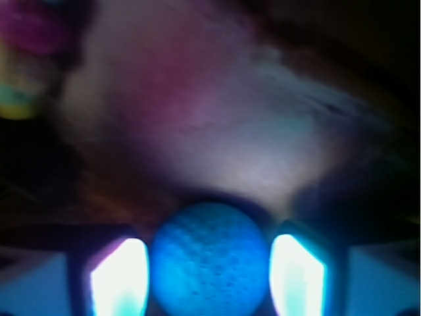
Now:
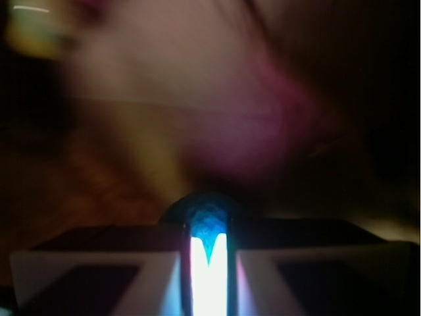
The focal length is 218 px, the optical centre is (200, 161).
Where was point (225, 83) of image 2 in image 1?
moved
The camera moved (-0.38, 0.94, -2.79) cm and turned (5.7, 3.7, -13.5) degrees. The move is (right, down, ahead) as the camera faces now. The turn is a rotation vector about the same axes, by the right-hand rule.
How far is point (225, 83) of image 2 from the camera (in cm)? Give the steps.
Match in image 1: it moved, so can't triangulate
Depth: about 5.8 cm
